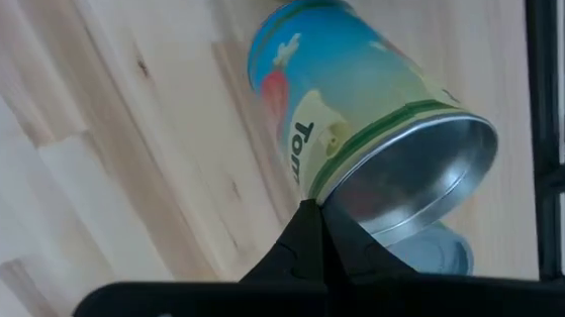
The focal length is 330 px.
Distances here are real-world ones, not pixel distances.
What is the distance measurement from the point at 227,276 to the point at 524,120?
291 mm

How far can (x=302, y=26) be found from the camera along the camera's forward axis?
15.8 centimetres

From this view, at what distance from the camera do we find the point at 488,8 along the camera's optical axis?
0.229m

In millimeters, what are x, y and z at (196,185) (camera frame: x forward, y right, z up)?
(283, -74, -23)

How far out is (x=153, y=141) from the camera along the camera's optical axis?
26.5cm

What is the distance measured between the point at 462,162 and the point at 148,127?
0.723ft

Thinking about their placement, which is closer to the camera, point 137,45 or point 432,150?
point 432,150

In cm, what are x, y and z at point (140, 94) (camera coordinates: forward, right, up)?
(25.2, -10.8, 4.9)

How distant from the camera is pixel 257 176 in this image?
289 millimetres

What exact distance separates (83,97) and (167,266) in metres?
0.163

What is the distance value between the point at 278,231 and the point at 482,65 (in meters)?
0.215

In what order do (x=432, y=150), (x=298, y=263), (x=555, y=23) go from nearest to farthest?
1. (x=298, y=263)
2. (x=432, y=150)
3. (x=555, y=23)

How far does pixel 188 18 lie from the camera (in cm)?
24.0

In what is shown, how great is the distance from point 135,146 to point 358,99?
0.206m

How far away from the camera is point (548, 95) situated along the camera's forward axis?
287 mm

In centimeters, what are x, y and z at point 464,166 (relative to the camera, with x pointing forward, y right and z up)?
(14.0, 7.7, -0.3)

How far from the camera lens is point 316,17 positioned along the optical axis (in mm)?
160

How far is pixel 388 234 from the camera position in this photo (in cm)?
15.1

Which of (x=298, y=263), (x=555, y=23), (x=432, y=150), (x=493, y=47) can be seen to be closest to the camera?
(x=298, y=263)

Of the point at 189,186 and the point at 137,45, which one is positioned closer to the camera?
the point at 137,45

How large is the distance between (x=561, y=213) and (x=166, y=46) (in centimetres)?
40.1

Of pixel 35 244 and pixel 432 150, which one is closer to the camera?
pixel 432 150

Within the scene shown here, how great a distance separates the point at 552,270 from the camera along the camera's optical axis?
0.355 m
